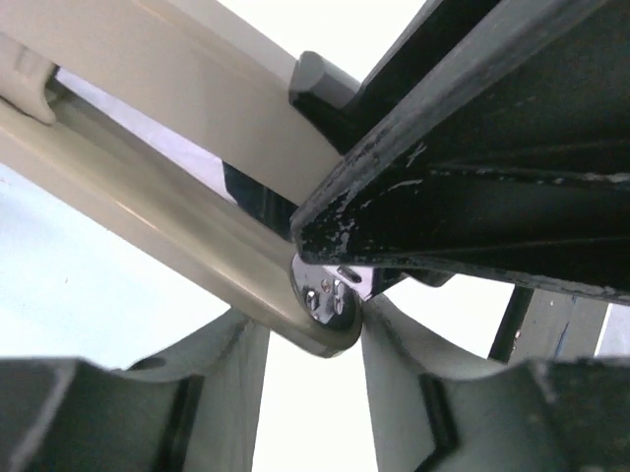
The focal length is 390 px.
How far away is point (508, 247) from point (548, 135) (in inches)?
0.97

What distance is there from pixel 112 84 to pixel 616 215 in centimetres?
10.0

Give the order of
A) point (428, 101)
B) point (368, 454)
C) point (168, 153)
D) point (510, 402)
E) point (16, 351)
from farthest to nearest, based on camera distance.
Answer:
point (368, 454)
point (16, 351)
point (168, 153)
point (428, 101)
point (510, 402)

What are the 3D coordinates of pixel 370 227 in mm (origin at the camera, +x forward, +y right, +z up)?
(81, 11, 2)

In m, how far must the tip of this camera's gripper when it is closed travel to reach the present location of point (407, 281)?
0.155

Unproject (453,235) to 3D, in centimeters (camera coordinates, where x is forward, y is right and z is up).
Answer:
(7.8, 2.7, 0.1)

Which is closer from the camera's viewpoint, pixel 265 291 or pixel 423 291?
pixel 265 291

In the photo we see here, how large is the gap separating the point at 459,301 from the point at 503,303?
0.056 metres

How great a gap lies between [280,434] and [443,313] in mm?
154

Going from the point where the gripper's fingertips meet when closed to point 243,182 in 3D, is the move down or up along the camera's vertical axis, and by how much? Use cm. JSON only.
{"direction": "up", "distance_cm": 3.2}

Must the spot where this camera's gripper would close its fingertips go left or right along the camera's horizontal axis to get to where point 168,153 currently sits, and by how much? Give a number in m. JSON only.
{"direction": "left", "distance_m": 0.036}

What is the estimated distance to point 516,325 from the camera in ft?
1.138

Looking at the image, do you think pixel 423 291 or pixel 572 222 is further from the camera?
pixel 423 291

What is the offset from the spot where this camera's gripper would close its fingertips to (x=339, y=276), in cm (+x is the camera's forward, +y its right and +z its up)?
(-3.3, 0.8, 0.6)

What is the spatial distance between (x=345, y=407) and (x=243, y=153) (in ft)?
0.723

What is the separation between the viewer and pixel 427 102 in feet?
0.207

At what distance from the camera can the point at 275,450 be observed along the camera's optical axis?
0.233 m

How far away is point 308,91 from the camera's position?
7.6 centimetres

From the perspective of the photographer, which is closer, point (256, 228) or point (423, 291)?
point (256, 228)

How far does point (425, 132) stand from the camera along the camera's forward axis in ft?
0.210

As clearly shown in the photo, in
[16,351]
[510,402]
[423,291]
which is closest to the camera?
[510,402]

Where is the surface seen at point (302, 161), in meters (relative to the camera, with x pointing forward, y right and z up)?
(0.085, -0.003, 0.017)

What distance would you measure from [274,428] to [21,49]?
8.75 inches

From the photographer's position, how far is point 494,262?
0.077 meters

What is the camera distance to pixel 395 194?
0.074m

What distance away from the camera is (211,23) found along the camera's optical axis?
7.3 centimetres

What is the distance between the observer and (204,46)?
0.235 feet
